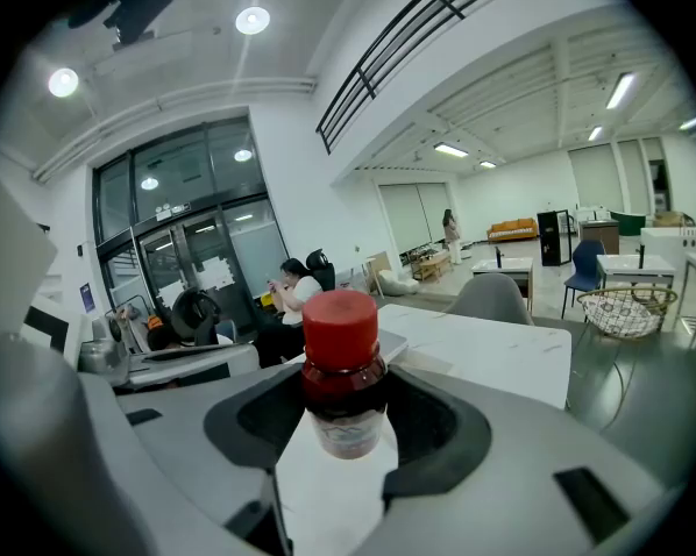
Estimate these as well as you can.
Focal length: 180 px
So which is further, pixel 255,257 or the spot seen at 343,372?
pixel 255,257
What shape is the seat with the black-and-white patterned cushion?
It is a rounded, bowl-like basket shape.
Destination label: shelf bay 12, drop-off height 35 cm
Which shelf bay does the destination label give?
The label gives shelf bay 12.
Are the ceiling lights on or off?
The ceiling lights are on.
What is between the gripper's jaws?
A bottle with a red cap
